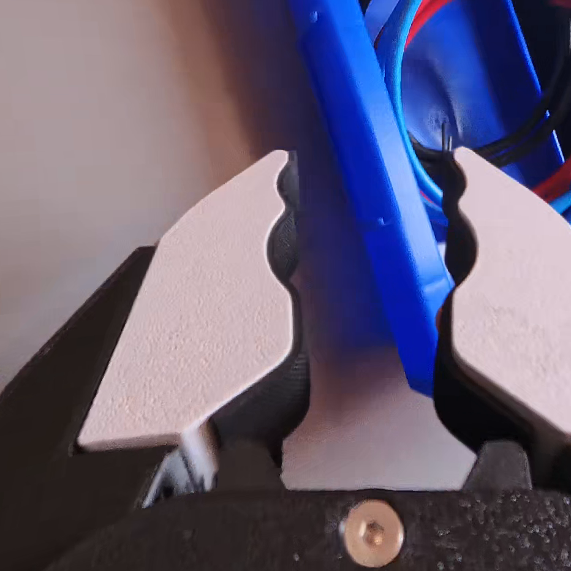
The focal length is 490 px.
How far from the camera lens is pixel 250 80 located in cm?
19.8

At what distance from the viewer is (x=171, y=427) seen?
72 mm

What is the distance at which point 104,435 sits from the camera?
7.3cm

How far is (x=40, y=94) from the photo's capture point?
17.7cm

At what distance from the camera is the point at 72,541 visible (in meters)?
0.064

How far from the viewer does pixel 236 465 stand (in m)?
0.066

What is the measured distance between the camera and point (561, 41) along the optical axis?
0.623ft

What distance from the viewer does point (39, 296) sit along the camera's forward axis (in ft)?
0.585
